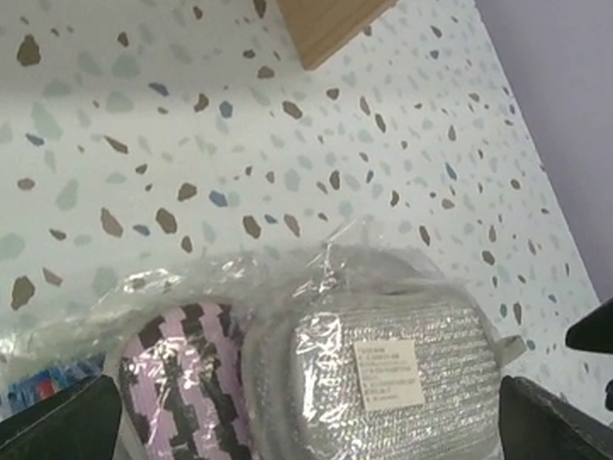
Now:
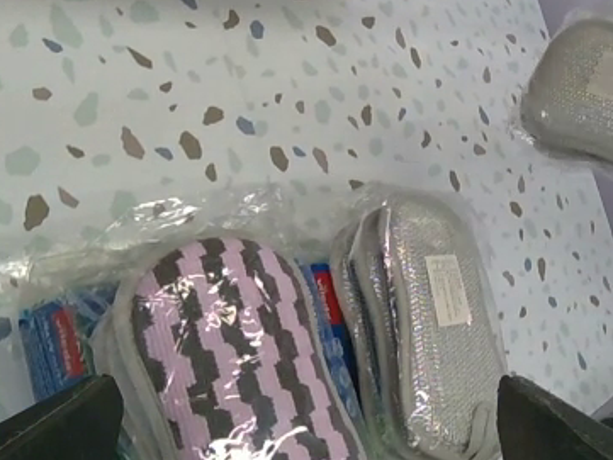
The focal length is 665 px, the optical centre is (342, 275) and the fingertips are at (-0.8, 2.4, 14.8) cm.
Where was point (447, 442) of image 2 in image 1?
out of view
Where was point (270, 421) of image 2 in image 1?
out of view
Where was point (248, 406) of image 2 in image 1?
[226, 454]
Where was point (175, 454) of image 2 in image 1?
out of view
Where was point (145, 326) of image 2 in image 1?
[131, 385]
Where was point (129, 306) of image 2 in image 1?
[117, 367]
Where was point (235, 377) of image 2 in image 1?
[214, 429]
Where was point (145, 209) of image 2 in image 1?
[131, 281]
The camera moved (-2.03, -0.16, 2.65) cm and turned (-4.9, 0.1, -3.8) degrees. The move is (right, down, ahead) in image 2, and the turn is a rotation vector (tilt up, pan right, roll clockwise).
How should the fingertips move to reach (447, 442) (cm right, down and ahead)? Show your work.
Match in image 1: out of view, so can't triangulate
Depth by eye ≈ 35.1 cm
Right of the camera = (x - centre x) · depth / focal length = (447 - 342) · 35.1 / 665 = 5.5 cm
Down from the camera = (y - centre y) · depth / focal length = (442 - 275) · 35.1 / 665 = 8.8 cm
From the fingertips = (right, down, depth) - fingertips = (5.5, 8.8, 35.1) - (-0.8, 2.4, 14.8) = (6.3, 6.4, 20.3) cm
Between the fingers? no
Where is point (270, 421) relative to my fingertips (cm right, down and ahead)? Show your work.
Match in image 1: out of view, so can't triangulate
Depth by eye ≈ 26.9 cm
Right of the camera = (x - centre x) · depth / focal length = (270 - 342) · 26.9 / 665 = -2.9 cm
Down from the camera = (y - centre y) · depth / focal length = (421 - 275) · 26.9 / 665 = 5.9 cm
From the fingertips = (right, down, depth) - fingertips = (-2.9, 5.9, 26.9) - (-0.8, 2.4, 14.8) = (-2.1, 3.5, 12.1) cm
Between the fingers? no
